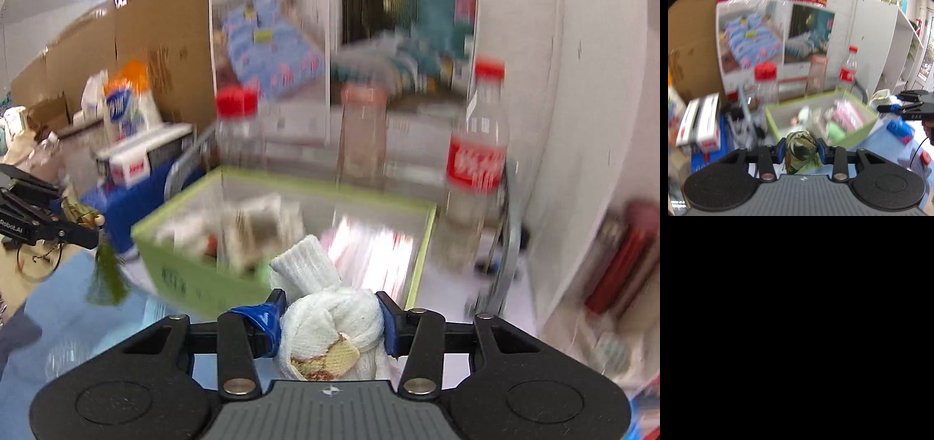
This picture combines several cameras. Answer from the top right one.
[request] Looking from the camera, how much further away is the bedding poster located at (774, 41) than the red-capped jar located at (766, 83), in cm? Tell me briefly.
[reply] Estimated 5.7 centimeters.
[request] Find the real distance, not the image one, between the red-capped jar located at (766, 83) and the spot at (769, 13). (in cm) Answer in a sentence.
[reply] My estimate is 21.1 centimeters.
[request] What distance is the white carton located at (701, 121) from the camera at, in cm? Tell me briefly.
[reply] 18.8 centimeters, roughly.
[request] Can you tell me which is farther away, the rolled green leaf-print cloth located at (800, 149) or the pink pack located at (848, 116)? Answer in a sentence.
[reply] The pink pack is deeper.
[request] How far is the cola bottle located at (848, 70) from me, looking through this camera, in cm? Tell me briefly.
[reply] Around 38.9 centimeters.
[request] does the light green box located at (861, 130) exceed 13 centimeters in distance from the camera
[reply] Yes
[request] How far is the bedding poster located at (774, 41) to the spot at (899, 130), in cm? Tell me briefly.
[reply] Best guess: 54.8 centimeters.
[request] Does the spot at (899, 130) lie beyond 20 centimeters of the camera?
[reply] Yes
